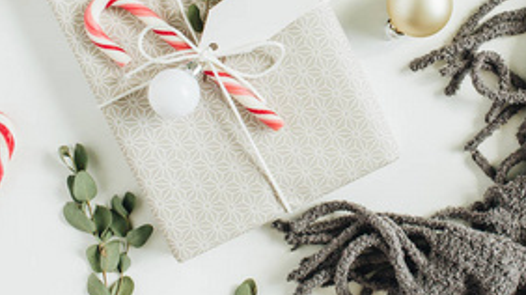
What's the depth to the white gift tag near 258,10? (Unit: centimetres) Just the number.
62.8
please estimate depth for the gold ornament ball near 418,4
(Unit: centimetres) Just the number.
62.3
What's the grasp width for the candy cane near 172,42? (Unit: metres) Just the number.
0.042
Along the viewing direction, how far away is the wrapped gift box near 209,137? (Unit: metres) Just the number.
0.645
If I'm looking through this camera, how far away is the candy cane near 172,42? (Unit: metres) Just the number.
0.629
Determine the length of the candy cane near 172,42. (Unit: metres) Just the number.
0.146
